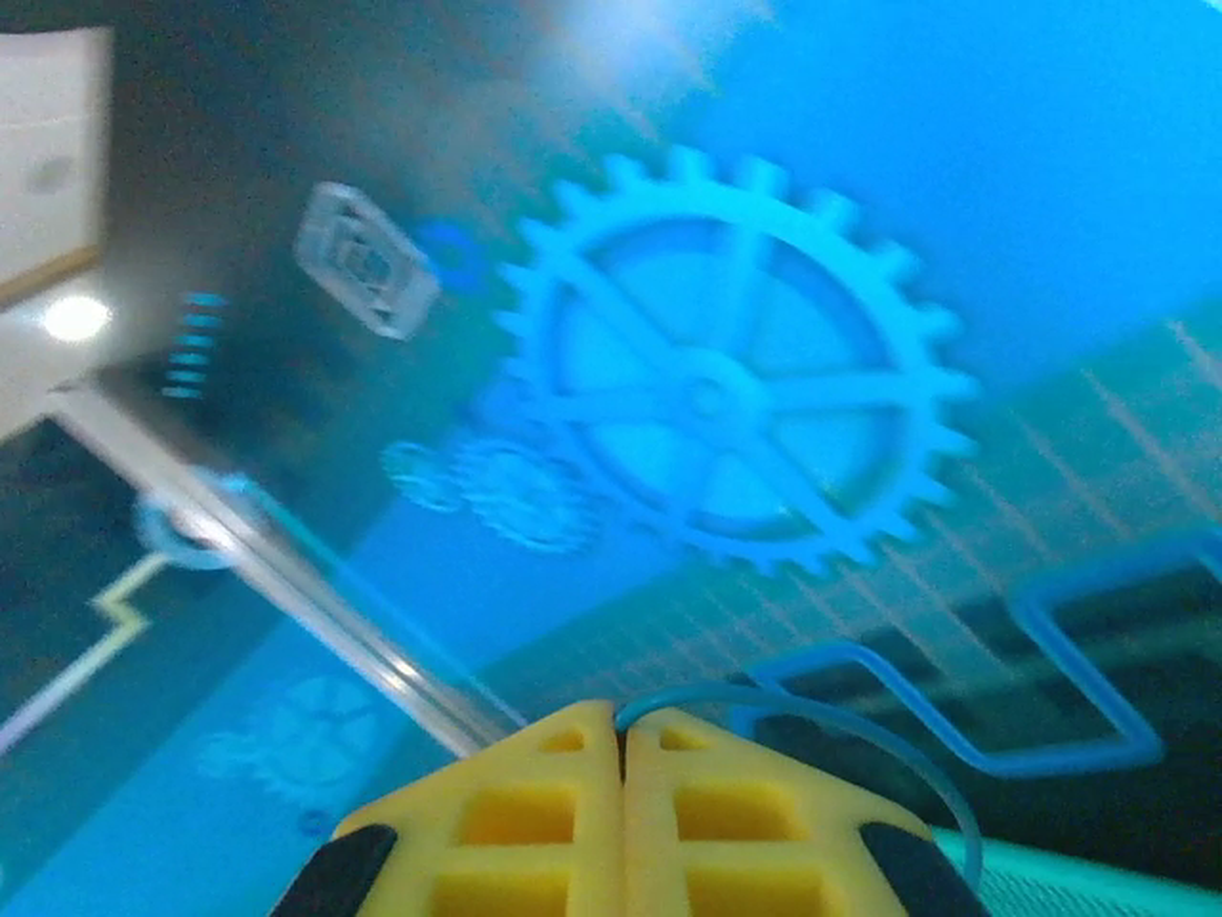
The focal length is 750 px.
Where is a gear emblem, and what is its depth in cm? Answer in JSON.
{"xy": [728, 362], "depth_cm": 42.2}
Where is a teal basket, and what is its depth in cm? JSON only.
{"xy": [1028, 883], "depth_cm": 50.6}
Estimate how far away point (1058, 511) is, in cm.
38.1
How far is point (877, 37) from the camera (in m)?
0.290
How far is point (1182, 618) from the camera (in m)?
0.385
